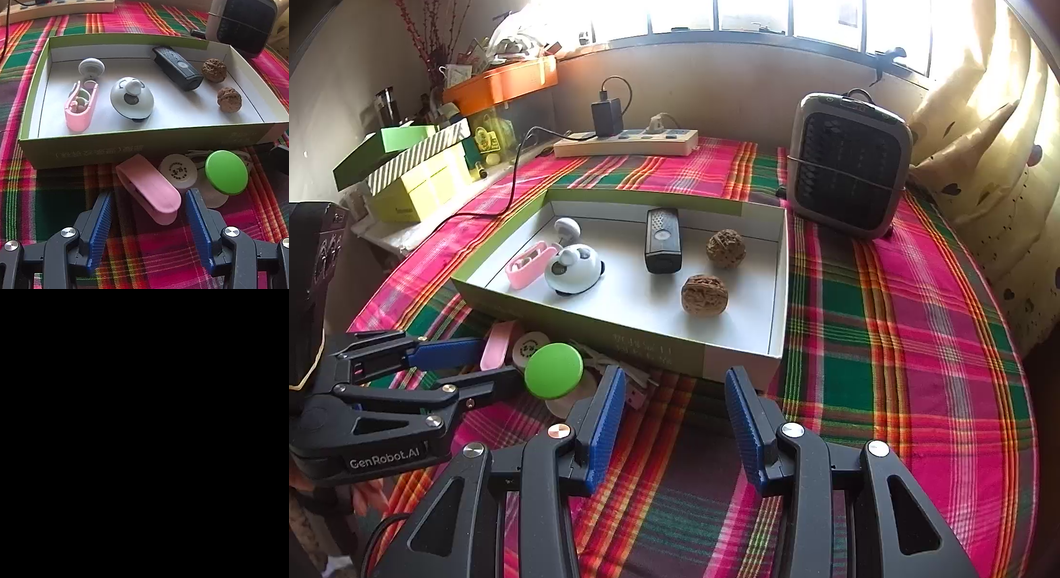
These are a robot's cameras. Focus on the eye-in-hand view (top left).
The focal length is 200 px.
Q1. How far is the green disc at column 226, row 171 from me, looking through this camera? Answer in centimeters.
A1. 12.3

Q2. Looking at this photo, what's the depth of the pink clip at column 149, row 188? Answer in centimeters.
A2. 11.4

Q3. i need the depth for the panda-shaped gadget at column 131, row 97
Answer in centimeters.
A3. 15.9

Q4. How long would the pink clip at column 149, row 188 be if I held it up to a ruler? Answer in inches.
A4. 1.8

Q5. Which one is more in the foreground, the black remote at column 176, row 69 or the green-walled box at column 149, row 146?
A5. green-walled box

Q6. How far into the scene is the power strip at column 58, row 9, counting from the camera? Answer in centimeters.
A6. 30.0

